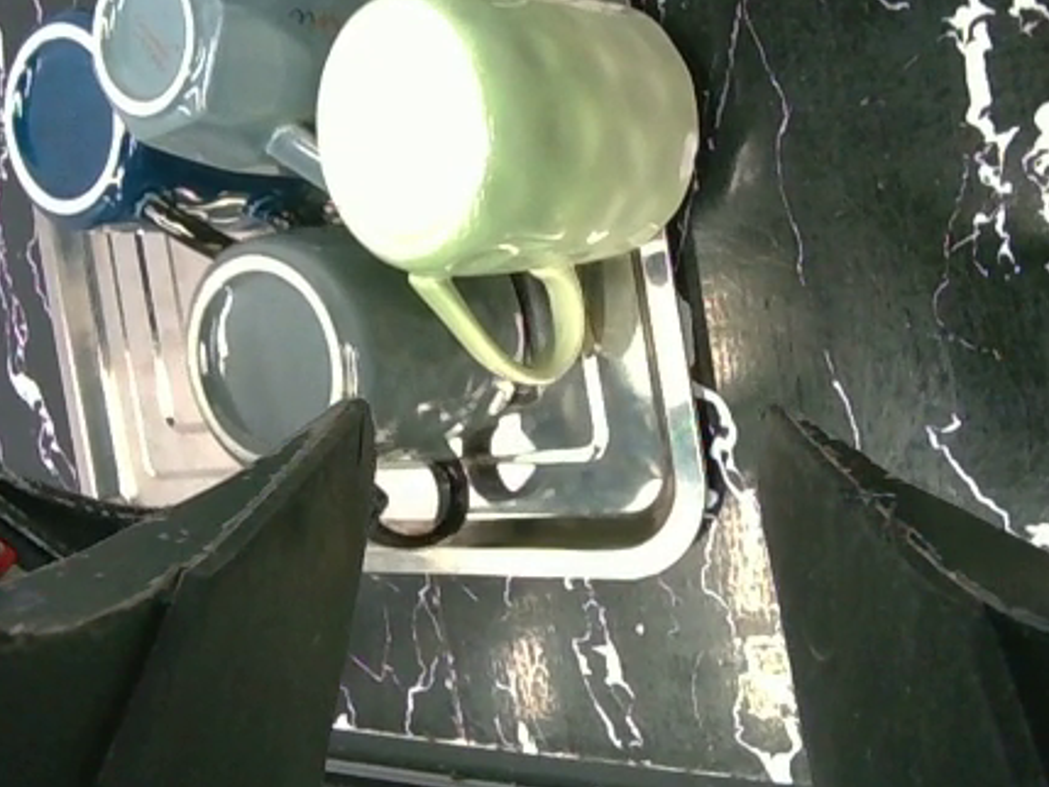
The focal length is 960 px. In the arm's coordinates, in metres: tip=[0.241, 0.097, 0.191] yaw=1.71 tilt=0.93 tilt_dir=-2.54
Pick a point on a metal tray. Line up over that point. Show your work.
Metal tray: at (595, 485)
Spot straight below the gripper: (858, 320)
Gap right in the image ≈ -0.095 m
Gap up in the image ≈ -0.065 m
Image right, in the arm's axes = (cos(yaw), sin(yaw)) = (cos(1.71), sin(1.71)) = (-0.139, 0.990)
Image up, in the arm's axes = (-sin(yaw), cos(yaw)) = (-0.990, -0.139)
Move = gap right × image right + gap up × image up = -0.095 × (-0.139, 0.990) + (-0.065) × (-0.990, -0.139) = (0.078, -0.085) m
New position = tip + move = (0.241, 0.097) + (0.078, -0.085) = (0.319, 0.012) m
Distance to move = √(0.078² + (-0.085)²) = 0.115 m
Lined up already (within 0.02 m)? 0.115 ≥ 0.02, so no
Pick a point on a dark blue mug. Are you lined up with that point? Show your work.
Dark blue mug: at (84, 172)
Spot straight below the gripper: (858, 320)
Gap right in the image ≈ -0.262 m
Gap up in the image ≈ 0.052 m
Image right, in the arm's axes = (cos(yaw), sin(yaw)) = (cos(1.71), sin(1.71)) = (-0.139, 0.990)
Image up, in the arm's axes = (-sin(yaw), cos(yaw)) = (-0.990, -0.139)
Move = gap right × image right + gap up × image up = -0.262 × (-0.139, 0.990) + 0.052 × (-0.990, -0.139) = (-0.015, -0.267) m
New position = tip + move = (0.241, 0.097) + (-0.015, -0.267) = (0.226, -0.170) m
Distance to move = √((-0.015)² + (-0.267)²) = 0.267 m
Lined up (within 0.02 m)? 0.267 ≥ 0.02, so no
